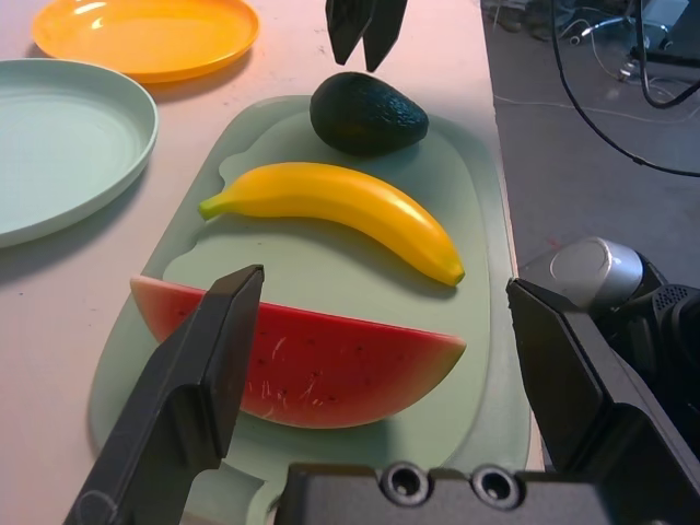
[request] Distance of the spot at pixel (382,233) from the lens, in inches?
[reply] Around 10.1 in.
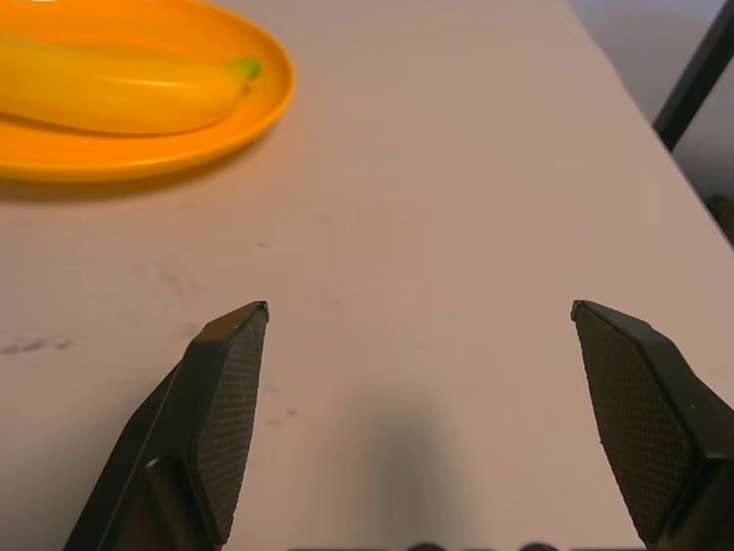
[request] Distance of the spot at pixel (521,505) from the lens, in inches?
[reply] Around 6.0 in.
